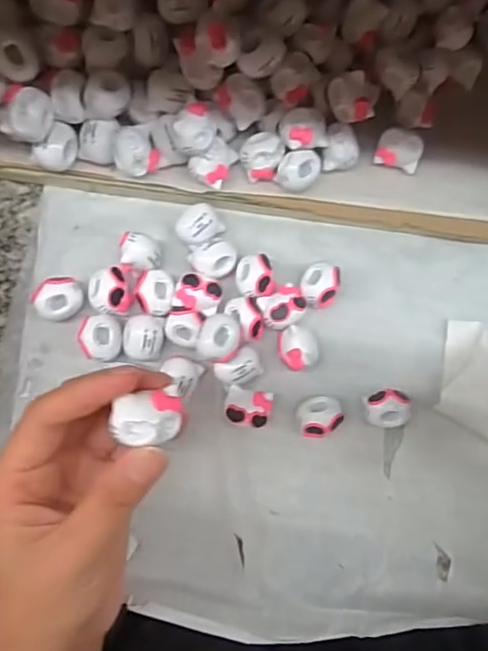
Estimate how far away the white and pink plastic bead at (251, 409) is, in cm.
29.2
